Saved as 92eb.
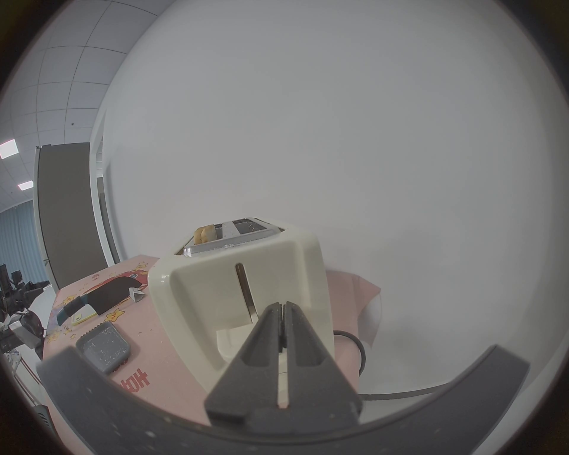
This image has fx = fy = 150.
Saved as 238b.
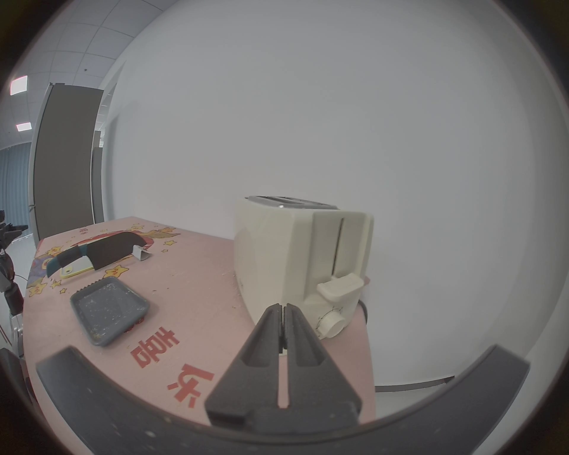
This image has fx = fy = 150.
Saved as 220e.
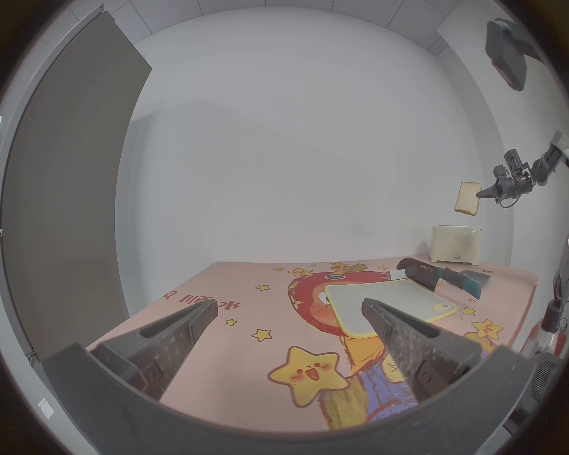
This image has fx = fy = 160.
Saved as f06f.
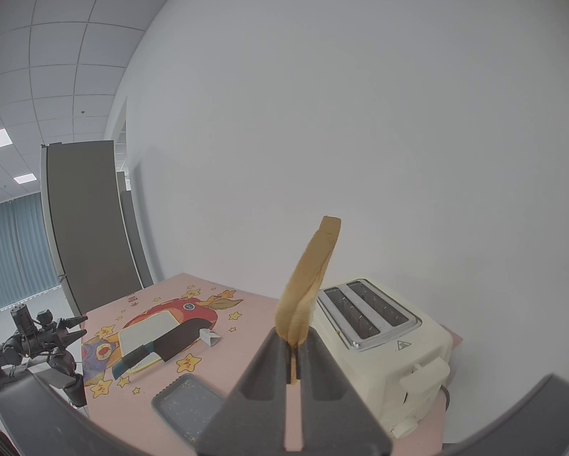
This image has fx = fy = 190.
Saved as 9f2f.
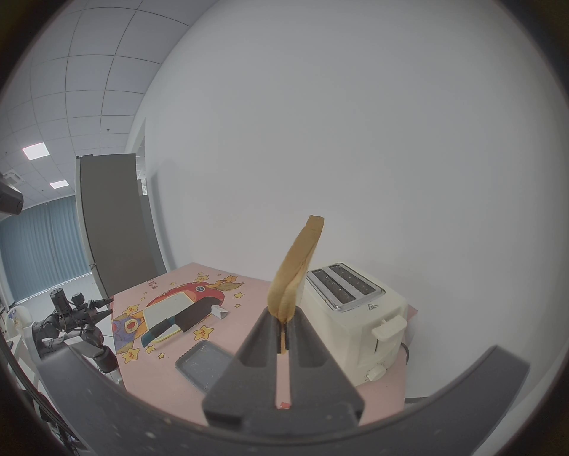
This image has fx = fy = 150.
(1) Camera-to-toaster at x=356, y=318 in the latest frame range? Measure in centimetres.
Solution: Close to 17.6cm.
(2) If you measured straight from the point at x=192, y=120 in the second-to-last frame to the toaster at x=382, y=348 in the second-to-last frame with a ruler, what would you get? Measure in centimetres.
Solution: Around 91.6cm, point to point.
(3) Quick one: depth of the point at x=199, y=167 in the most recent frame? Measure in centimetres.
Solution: It's roughly 72.3cm from the lens.
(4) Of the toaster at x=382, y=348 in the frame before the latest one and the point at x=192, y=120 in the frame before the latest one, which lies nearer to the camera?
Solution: That would be the toaster at x=382, y=348 in the frame before the latest one.
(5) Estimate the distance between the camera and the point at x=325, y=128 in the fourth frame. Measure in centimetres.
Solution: 39.5cm from the camera.
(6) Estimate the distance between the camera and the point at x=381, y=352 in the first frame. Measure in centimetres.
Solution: It's 33.2cm away.
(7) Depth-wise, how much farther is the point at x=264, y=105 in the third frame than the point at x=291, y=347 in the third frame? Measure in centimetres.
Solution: By about 42.4cm.
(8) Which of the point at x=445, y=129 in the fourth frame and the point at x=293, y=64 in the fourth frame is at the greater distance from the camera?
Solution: The more distant is the point at x=293, y=64 in the fourth frame.
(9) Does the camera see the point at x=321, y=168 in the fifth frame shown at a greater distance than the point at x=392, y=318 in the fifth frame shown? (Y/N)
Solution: Y
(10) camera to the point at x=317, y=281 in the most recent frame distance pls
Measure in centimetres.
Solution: 29.3cm.
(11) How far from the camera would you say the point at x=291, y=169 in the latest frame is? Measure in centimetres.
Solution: Its depth is about 47.7cm.
